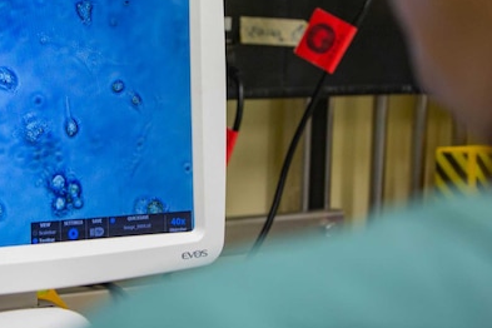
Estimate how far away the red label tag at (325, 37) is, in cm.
147.2
